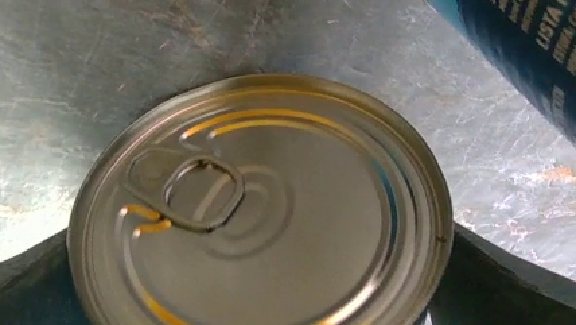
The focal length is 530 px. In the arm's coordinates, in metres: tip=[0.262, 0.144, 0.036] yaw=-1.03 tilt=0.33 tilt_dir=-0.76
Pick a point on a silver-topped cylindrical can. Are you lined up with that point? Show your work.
Silver-topped cylindrical can: at (261, 228)
Going straight down, the gripper lands at: (262, 229)
Gap right in the image ≈ -0.006 m
Gap up in the image ≈ 0.028 m
Image right, in the arm's axes = (cos(yaw), sin(yaw)) = (cos(-1.03), sin(-1.03)) = (0.515, -0.857)
Image up, in the arm's axes = (-sin(yaw), cos(yaw)) = (0.857, 0.515)
Move = gap right · image right + gap up · image up = -0.006 · (0.515, -0.857) + 0.028 · (0.857, 0.515) = (0.021, 0.020) m
Target = tip + move = (0.262, 0.144) + (0.021, 0.020) = (0.283, 0.164) m
Distance to move = √(0.021² + 0.020²) = 0.029 m
Lined up (within 0.02 m)? 0.029 ≥ 0.02, so no
